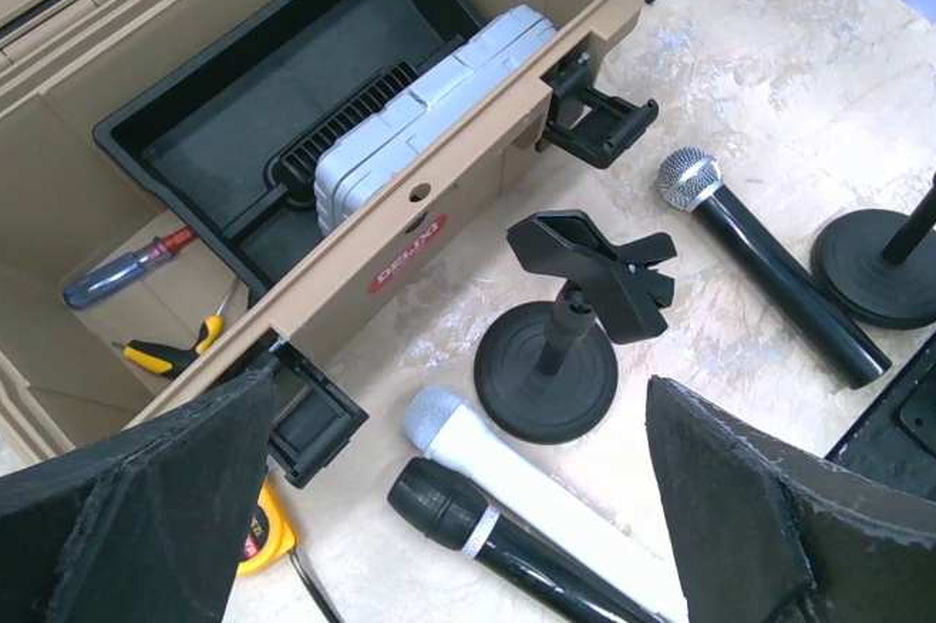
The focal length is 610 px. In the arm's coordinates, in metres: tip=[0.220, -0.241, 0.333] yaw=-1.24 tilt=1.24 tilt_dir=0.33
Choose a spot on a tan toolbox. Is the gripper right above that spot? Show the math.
Tan toolbox: pixel (13, 204)
Where the gripper would land: (478, 488)
Error right in the picture ≈ -0.304 m
Error up in the picture ≈ 0.166 m
Picture right, in the arm's axes = (cos(yaw), sin(yaw)) = (cos(-1.24), sin(-1.24)) = (0.325, -0.946)
Picture up, in the arm's axes = (-sin(yaw), cos(yaw)) = (0.946, 0.325)
Move = error right × picture right + error up × picture up = -0.304 × (0.325, -0.946) + 0.166 × (0.946, 0.325) = (0.058, 0.342) m
Goal = tip + move = (0.220, -0.241) + (0.058, 0.342) = (0.278, 0.101) m
Length of the move = √(0.058² + 0.342²) = 0.347 m
Lined up (within 0.02 m)? 0.347 ≥ 0.02, so no
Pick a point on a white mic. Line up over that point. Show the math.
White mic: pixel (448, 431)
Where the gripper would land: (478, 488)
Error right in the picture ≈ -0.021 m
Error up in the picture ≈ 0.035 m
Picture right, in the arm's axes = (cos(yaw), sin(yaw)) = (cos(-1.24), sin(-1.24)) = (0.325, -0.946)
Picture up, in the arm's axes = (-sin(yaw), cos(yaw)) = (0.946, 0.325)
Move = error right × picture right + error up × picture up = -0.021 × (0.325, -0.946) + 0.035 × (0.946, 0.325) = (0.026, 0.031) m
Goal = tip + move = (0.220, -0.241) + (0.026, 0.031) = (0.246, -0.210) m
Length of the move = √(0.026² + 0.031²) = 0.040 m
Lined up before moving (within 0.02 m)? 0.040 ≥ 0.02, so no
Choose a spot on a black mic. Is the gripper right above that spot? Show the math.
Black mic: pixel (696, 192)
Where the gripper would land: (478, 488)
Error right in the picture ≈ 0.171 m
Error up in the picture ≈ 0.225 m
Picture right, in the arm's axes = (cos(yaw), sin(yaw)) = (cos(-1.24), sin(-1.24)) = (0.325, -0.946)
Picture up, in the arm's axes = (-sin(yaw), cos(yaw)) = (0.946, 0.325)
Move = error right × picture right + error up × picture up = 0.171 × (0.325, -0.946) + 0.225 × (0.946, 0.325) = (0.268, -0.089) m
Goal = tip + move = (0.220, -0.241) + (0.268, -0.089) = (0.488, -0.330) m
Length of the move = √(0.268² + (-0.089)²) = 0.282 m
Lined up (within 0.02 m)? 0.282 ≥ 0.02, so no
